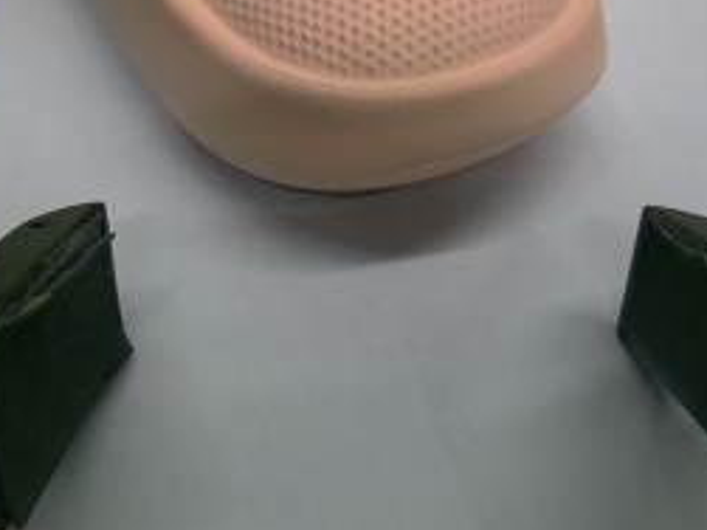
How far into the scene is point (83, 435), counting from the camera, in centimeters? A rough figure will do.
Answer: 9
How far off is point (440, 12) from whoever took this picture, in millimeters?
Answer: 96
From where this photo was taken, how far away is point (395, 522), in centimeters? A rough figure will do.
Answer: 9
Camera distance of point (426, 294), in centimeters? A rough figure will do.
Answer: 11
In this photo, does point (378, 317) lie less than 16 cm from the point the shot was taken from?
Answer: yes
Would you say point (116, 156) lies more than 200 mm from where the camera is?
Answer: no
